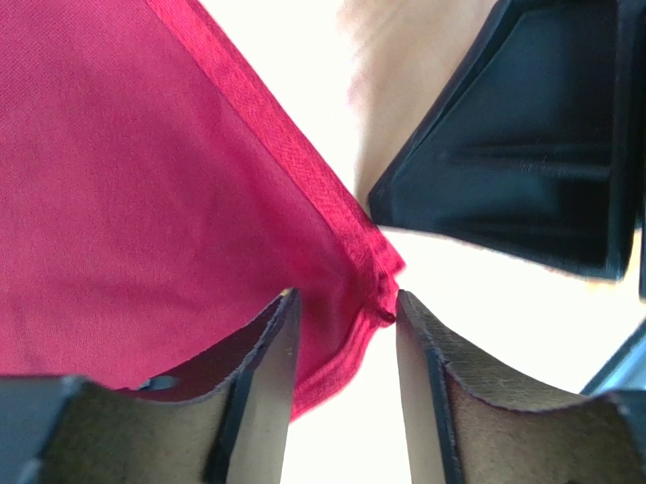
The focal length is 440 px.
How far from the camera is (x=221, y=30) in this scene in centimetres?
12.9

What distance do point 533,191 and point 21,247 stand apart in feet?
0.474

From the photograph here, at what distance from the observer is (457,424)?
0.204ft

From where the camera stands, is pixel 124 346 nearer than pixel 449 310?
Yes

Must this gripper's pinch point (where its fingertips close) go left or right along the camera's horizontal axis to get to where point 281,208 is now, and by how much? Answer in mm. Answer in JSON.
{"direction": "left", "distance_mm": 22}

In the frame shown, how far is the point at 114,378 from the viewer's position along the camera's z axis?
0.151m

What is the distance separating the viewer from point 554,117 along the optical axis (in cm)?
9.6

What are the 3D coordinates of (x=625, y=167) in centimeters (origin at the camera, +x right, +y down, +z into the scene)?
(5.8, -1.4, 7.9)

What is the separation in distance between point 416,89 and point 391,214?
0.148 feet

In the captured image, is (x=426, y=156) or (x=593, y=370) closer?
(x=426, y=156)

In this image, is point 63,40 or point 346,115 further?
point 346,115

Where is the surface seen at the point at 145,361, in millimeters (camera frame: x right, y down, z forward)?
(-60, 41, 152)

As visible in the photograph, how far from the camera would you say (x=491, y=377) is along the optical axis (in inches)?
3.02

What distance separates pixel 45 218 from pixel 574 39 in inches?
5.71

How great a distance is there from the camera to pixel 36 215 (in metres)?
0.131

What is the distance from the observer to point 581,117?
0.092m

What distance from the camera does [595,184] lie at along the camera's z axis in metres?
0.095

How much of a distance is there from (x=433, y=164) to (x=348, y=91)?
0.041 metres

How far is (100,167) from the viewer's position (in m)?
0.132

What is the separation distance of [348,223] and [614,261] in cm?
8.5

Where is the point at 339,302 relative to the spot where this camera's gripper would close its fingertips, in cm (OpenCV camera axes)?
(-0.2, 0.2, 1.4)

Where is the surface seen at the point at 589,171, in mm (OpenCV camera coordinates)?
(56, -15, 88)

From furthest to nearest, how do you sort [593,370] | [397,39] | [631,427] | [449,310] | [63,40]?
1. [593,370]
2. [449,310]
3. [397,39]
4. [63,40]
5. [631,427]

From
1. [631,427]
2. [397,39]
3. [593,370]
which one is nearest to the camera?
[631,427]

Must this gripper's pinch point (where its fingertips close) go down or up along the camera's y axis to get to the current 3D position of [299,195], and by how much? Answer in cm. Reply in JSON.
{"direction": "up", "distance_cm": 3.6}

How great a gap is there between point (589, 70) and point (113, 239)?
135 millimetres

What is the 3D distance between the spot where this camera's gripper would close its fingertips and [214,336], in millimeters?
49
